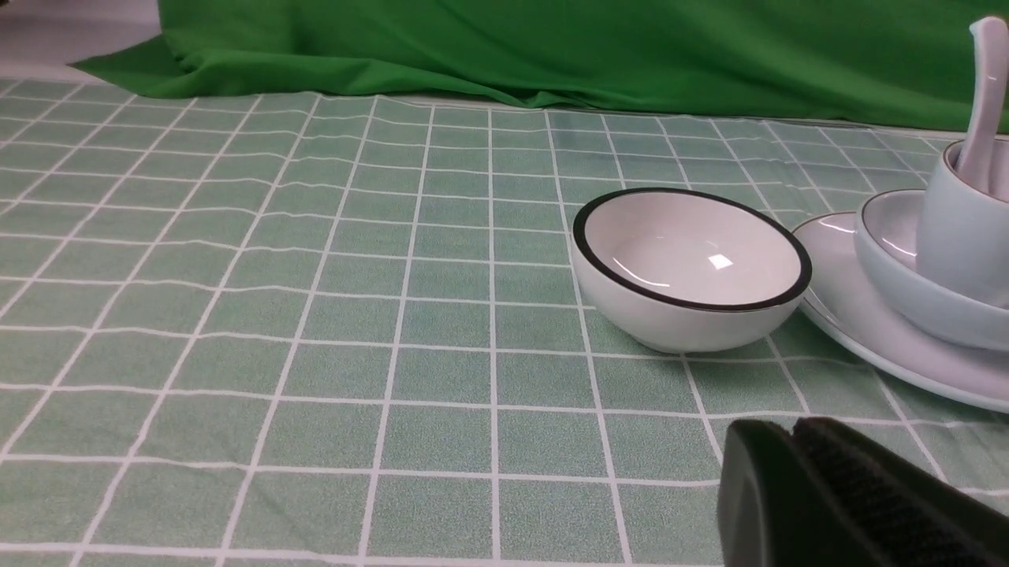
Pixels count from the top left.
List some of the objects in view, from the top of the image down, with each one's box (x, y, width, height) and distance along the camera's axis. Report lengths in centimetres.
green cloth: [76, 0, 929, 131], 62.3 cm
white cup: [917, 140, 92, 169], 35.0 cm
white bowl: [572, 187, 240, 166], 37.2 cm
white bowl black rim: [572, 187, 240, 125], 31.6 cm
white bowl: [854, 190, 155, 162], 40.8 cm
white plate: [794, 213, 215, 200], 39.2 cm

